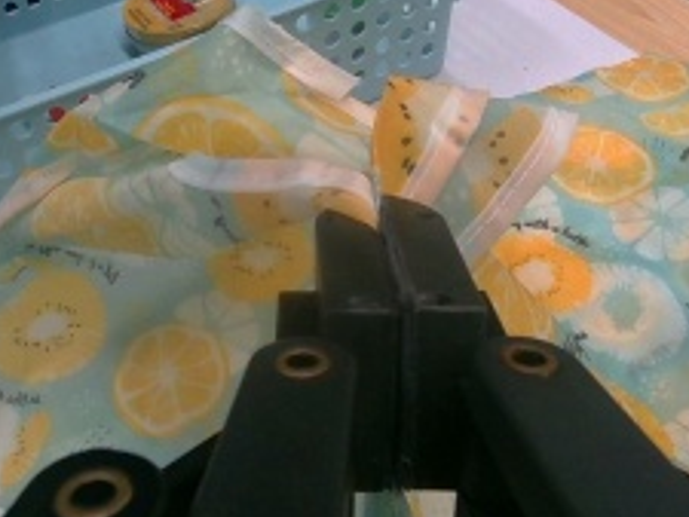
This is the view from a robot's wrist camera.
From where the picture was taken, the surface at [375, 396] is about 8.3 cm away.
From where the picture was taken, the surface at [243, 347] is about 27.1 cm away.
The surface at [488, 59] lies at roughly 39.2 cm from the camera.
In this image, the depth of the surface at [592, 438] is roughly 6.2 cm.
When the surface at [16, 68] and the surface at [362, 261] are compared by distance to the camera, the closer is the surface at [362, 261].
